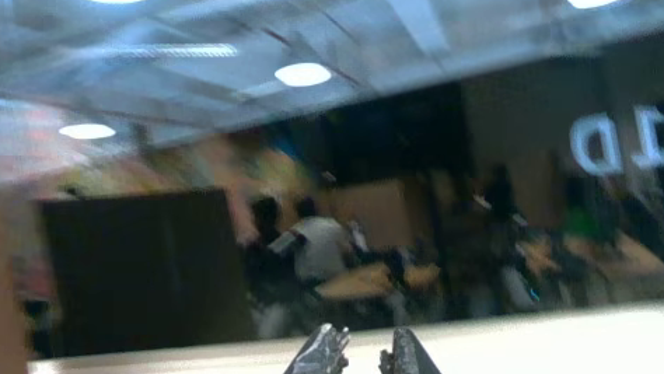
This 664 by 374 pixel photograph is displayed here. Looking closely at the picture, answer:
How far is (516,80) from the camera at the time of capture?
0.770m

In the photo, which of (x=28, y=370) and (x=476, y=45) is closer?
(x=476, y=45)

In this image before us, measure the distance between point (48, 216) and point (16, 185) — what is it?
4.61 inches

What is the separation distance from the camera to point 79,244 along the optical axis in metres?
1.103

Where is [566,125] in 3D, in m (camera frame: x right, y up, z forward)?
(0.393, 0.103, 0.728)

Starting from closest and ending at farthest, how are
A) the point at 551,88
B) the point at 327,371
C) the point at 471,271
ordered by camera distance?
the point at 327,371
the point at 551,88
the point at 471,271

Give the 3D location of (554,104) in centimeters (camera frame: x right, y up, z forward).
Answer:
(37.6, 14.0, 73.8)

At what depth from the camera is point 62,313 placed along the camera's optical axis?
1.104 meters

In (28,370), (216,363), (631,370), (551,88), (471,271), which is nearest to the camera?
(631,370)

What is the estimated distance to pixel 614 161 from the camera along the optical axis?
0.696 m

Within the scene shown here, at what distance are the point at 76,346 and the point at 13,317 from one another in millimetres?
145

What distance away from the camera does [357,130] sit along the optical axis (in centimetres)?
90.7

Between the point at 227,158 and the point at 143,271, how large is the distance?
32.2 cm

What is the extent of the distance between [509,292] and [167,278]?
0.729m

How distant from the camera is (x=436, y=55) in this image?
0.835 m

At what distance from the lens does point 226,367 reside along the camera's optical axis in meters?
0.903

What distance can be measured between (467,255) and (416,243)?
0.314ft

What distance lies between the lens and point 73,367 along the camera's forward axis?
3.472 feet

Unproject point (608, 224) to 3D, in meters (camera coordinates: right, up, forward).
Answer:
(0.450, -0.061, 0.702)

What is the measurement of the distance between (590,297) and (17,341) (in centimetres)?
118.0

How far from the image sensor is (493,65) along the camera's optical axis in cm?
80.0

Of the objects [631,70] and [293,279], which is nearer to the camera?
[631,70]

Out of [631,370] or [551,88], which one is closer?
[631,370]
